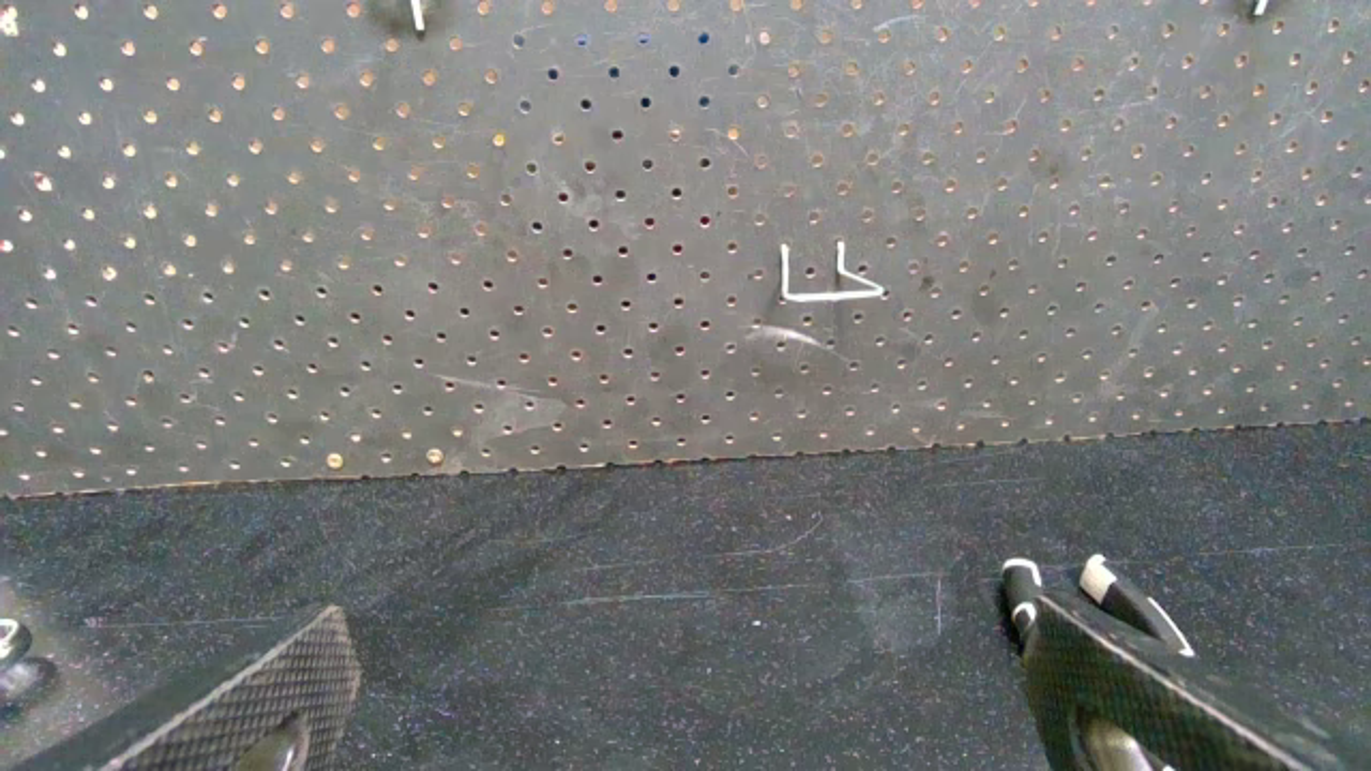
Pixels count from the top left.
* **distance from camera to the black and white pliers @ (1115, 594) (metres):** 0.29
